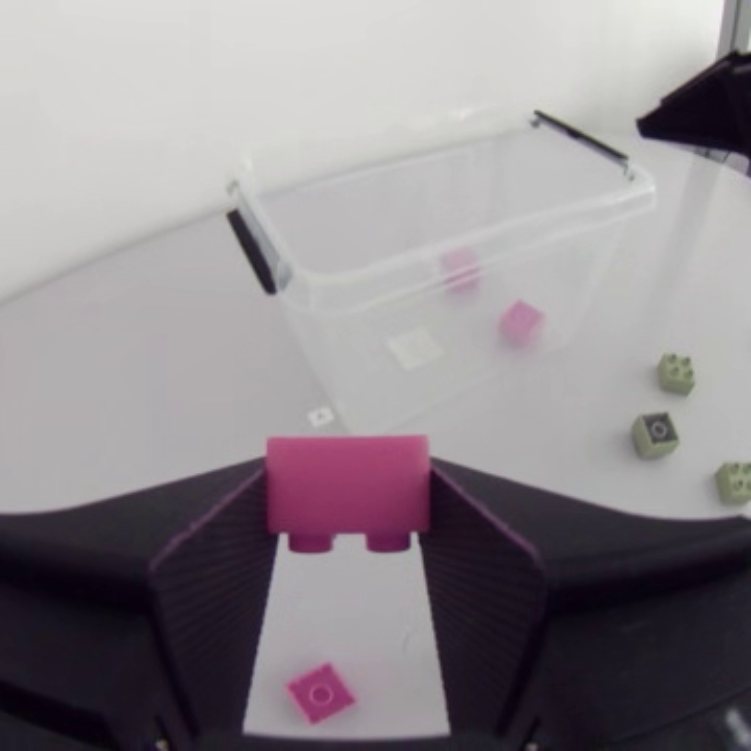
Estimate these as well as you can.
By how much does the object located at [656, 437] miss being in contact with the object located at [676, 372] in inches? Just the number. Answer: 1.8
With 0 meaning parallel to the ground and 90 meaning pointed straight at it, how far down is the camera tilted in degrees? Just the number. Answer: 50
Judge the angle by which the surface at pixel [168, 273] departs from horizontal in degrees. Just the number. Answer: 0
